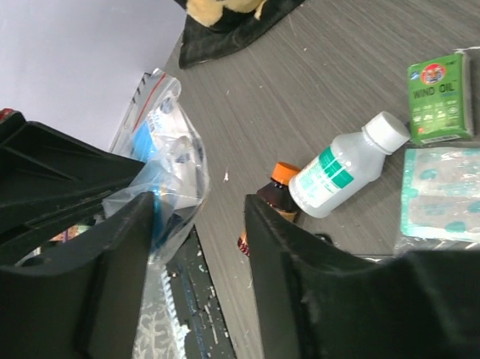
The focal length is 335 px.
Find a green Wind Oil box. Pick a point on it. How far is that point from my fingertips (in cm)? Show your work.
Where the fingertips would meet: at (199, 199), depth ≈ 14.9 cm
Green Wind Oil box: at (439, 98), depth ≈ 22.9 cm
Forward = object depth − fingertip depth = 22.9 − 14.9 = 8.0 cm
Right of the fingertips ≈ 16.6 cm
Down from the fingertips ≈ -6.0 cm
Total distance = √(forward² + right² + down²) = √(8.0² + 16.6² + (-6.0)²) = 19.4 cm
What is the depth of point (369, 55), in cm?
29.9
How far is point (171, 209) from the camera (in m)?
0.152
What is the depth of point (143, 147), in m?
0.193
